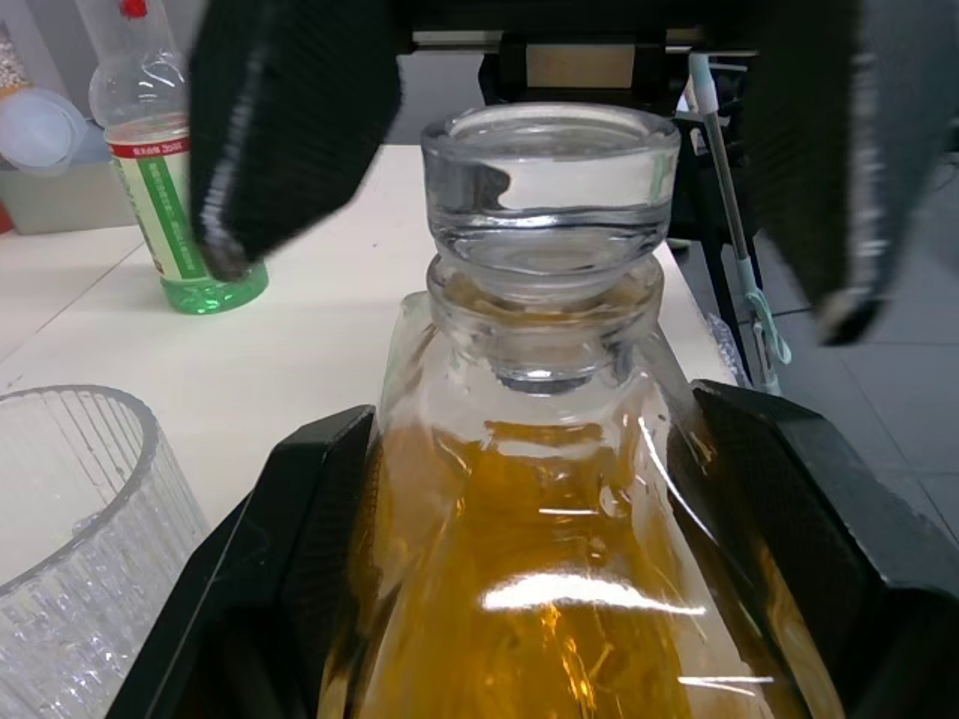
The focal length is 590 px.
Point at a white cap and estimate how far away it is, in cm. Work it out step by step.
Location: (41, 126)
Edges: (43, 90), (43, 174)
Span in pixels = 174 - 90 = 84 px
Real span ≈ 6.2 cm
Depth = focal length · real span / span in pixels = 590 · 6.2 / 84 = 43.5 cm
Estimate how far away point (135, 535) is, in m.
0.117
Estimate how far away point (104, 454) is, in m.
0.150
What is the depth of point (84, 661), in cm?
11.6
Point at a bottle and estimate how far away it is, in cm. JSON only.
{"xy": [138, 89], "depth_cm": 30.1}
